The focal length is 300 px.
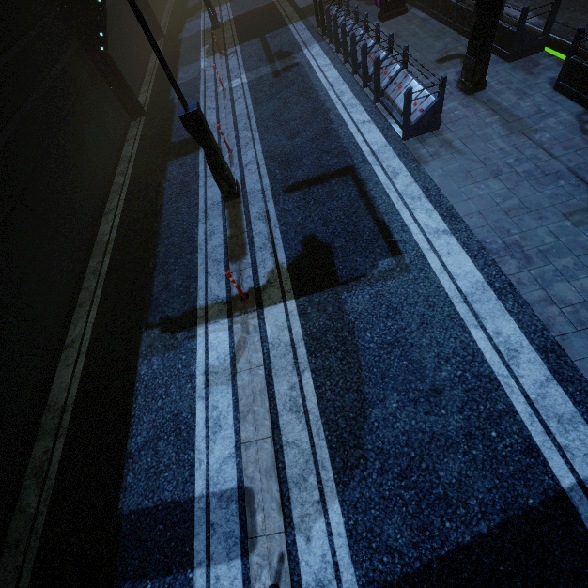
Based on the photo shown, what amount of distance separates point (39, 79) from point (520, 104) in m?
13.8

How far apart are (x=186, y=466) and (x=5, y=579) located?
3.29 m

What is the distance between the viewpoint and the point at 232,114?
11.9 metres

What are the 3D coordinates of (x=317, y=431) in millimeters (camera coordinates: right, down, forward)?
(382, 2215, 4850)

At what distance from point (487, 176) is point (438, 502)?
6.66 meters

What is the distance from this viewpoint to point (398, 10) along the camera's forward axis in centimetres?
1282

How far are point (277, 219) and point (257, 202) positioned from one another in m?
1.03

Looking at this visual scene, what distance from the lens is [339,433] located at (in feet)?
15.6

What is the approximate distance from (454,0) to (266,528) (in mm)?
16369

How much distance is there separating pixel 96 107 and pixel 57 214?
6282 mm

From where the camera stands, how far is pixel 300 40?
46.9 ft

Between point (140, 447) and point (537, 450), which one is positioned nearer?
point (537, 450)

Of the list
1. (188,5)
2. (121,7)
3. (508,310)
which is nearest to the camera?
(508,310)

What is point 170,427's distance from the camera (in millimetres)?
5485

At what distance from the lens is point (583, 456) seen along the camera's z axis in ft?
12.9

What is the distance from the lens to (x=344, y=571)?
388 centimetres

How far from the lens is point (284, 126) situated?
1033 centimetres

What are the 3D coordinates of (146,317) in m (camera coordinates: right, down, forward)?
(-3.52, 0.55, 7.11)

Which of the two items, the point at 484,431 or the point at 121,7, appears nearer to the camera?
the point at 484,431

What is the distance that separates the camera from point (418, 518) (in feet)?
13.1

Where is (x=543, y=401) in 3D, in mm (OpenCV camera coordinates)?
(3572, 1541, 4338)

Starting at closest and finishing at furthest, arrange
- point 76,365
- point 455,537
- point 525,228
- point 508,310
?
point 455,537, point 508,310, point 525,228, point 76,365
